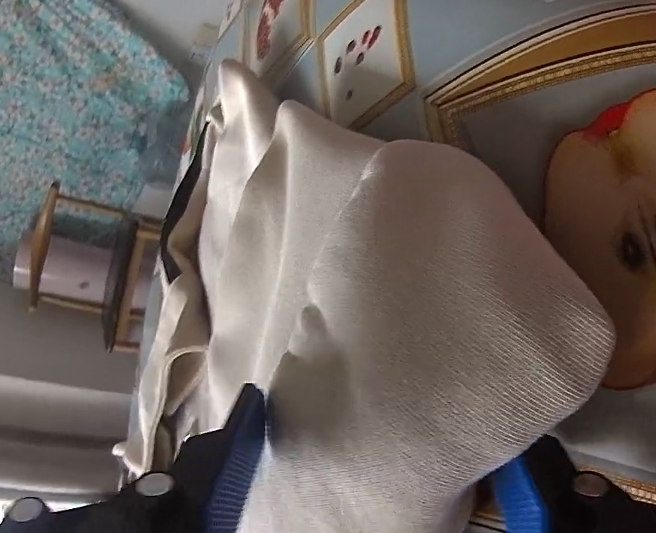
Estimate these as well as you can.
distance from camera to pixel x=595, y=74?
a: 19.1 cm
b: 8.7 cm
b
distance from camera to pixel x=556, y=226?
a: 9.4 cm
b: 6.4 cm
a
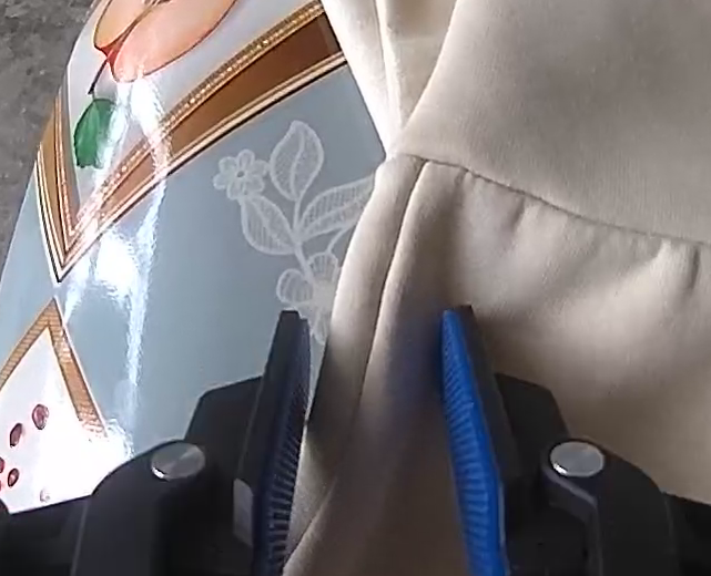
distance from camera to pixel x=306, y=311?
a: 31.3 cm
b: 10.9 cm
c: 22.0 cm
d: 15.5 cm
d
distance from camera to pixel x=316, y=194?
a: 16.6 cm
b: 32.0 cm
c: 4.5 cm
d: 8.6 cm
a
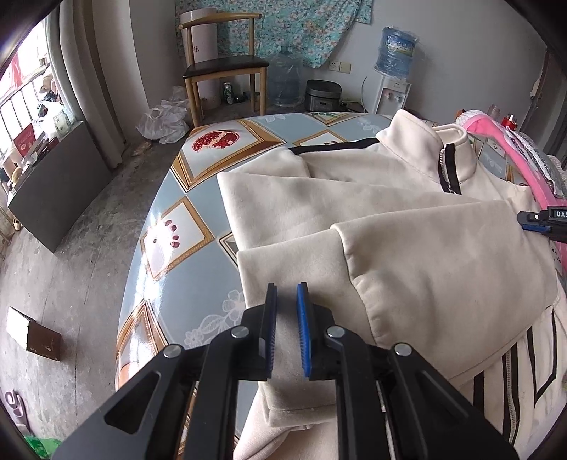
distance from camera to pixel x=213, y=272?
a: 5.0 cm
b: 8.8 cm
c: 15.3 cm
c
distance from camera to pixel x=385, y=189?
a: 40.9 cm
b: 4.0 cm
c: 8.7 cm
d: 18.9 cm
d
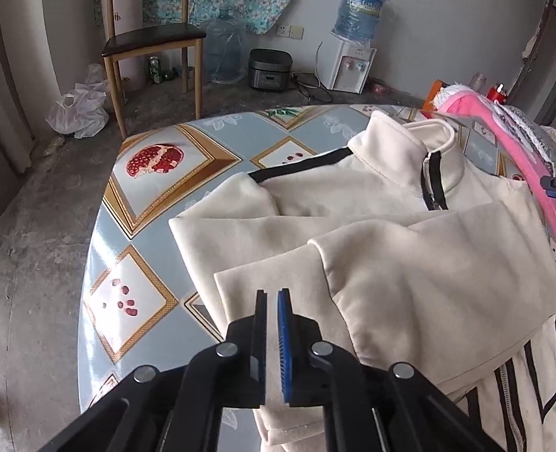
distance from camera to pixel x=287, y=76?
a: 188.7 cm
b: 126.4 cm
b
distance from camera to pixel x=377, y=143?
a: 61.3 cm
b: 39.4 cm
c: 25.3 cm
c
